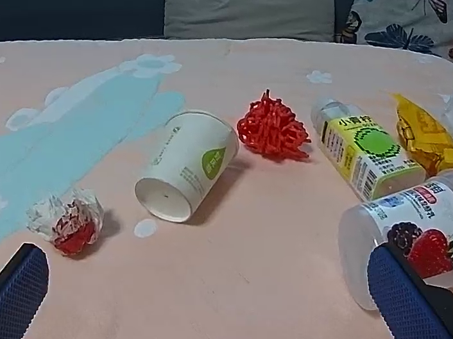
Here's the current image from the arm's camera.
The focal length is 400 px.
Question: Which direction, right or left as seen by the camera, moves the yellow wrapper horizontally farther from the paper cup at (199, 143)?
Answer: Right

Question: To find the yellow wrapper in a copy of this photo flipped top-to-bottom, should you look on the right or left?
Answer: Right

